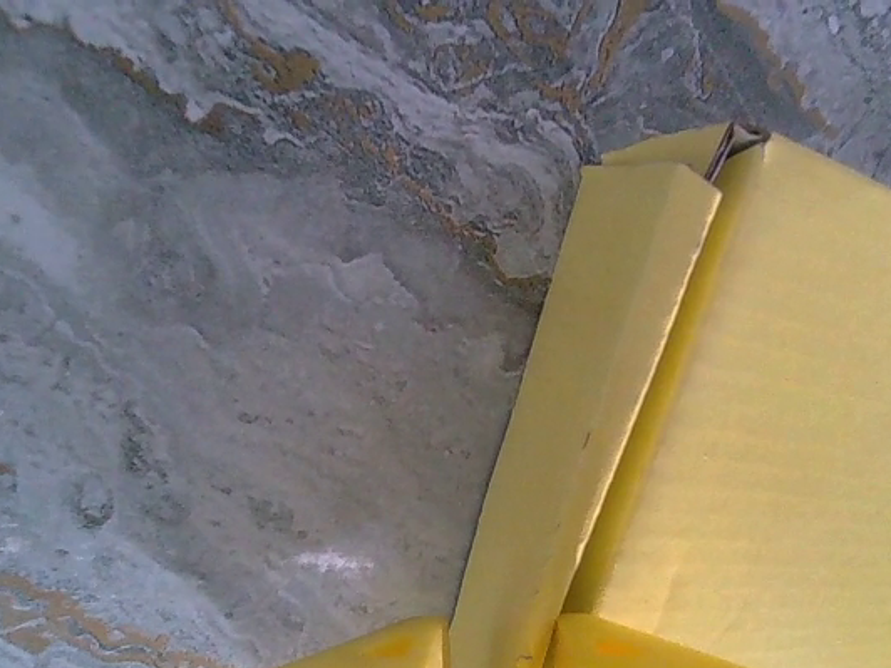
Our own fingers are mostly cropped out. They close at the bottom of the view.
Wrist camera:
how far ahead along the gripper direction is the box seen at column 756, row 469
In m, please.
Approx. 0.012 m.

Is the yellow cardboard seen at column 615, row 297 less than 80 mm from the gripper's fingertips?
Yes

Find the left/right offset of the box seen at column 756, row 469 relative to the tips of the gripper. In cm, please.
Just about 3.7 cm to the right.

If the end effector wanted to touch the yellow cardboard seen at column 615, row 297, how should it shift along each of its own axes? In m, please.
The gripper should go 0.015 m to the right, 0.048 m up and 0.012 m forward.

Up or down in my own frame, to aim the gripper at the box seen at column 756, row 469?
In the end effector's frame, pointing straight at the box seen at column 756, row 469 requires the gripper to move up.

